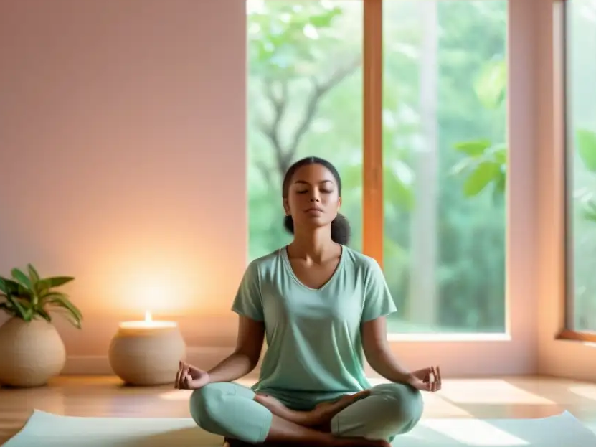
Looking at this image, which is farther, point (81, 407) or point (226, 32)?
point (226, 32)

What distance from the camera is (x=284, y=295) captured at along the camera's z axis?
9.75 ft

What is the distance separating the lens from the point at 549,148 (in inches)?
181

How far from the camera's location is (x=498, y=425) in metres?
3.38

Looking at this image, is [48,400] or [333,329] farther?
[48,400]

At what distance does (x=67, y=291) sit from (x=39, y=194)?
0.48m

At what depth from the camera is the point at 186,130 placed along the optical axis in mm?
4602

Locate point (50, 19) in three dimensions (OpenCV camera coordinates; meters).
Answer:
(-1.17, -0.97, 4.59)

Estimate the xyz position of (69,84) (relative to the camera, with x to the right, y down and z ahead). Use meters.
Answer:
(-1.08, -0.66, 4.59)

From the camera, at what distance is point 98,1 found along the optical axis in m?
4.59

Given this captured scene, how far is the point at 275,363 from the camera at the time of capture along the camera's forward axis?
9.89ft

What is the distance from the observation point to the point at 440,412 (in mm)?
3672

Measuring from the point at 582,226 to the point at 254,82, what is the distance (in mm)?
1722

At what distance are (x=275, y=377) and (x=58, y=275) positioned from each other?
1.98 meters

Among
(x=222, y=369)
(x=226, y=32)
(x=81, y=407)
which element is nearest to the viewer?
(x=222, y=369)

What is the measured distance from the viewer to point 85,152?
15.1ft

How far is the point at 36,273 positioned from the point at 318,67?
166 cm

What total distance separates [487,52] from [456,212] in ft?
2.61

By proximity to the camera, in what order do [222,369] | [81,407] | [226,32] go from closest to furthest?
1. [222,369]
2. [81,407]
3. [226,32]

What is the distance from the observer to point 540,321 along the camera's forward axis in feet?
15.2

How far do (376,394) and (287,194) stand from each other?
70 centimetres

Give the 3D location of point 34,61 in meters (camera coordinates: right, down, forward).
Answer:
(-1.25, -0.77, 4.60)
